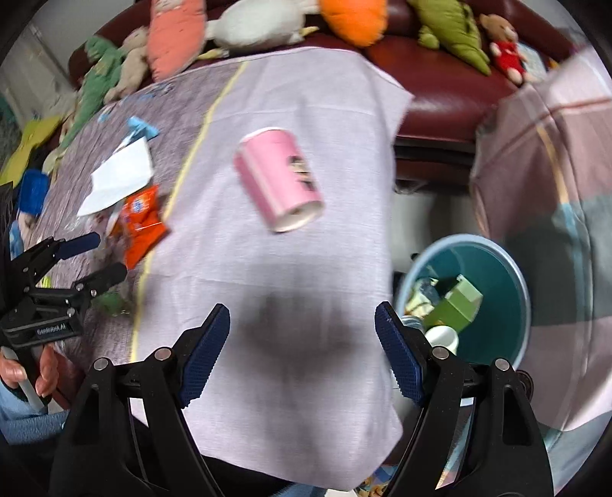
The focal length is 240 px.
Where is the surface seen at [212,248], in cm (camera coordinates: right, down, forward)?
(-9.7, 0.2, 23.8)

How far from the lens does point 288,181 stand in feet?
0.632

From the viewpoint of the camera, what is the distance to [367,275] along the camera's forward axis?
21.1 centimetres

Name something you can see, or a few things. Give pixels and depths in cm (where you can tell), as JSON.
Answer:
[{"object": "bin", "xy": [514, 267]}, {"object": "green carton", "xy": [459, 301], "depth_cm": 29.2}, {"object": "cloth-covered table", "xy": [306, 114], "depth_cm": 29.4}, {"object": "pink cup", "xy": [281, 179], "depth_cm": 19.3}, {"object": "white cup", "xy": [443, 338], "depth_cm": 28.5}]

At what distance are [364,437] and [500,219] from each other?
393mm

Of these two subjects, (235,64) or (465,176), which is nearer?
(235,64)

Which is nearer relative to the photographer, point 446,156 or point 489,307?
point 489,307

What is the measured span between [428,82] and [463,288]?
498 millimetres

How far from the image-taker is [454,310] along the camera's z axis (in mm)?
290

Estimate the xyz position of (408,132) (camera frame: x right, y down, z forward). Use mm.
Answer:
(241, -261, 454)

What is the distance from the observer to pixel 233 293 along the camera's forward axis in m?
0.218

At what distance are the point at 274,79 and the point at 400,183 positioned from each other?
56.7 centimetres

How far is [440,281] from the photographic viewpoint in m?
0.366

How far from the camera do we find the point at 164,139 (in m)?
0.329

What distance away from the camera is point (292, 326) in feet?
0.661

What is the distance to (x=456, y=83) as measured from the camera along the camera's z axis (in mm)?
406

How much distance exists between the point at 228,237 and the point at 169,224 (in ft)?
0.302

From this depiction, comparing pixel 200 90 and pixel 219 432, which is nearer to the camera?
pixel 219 432
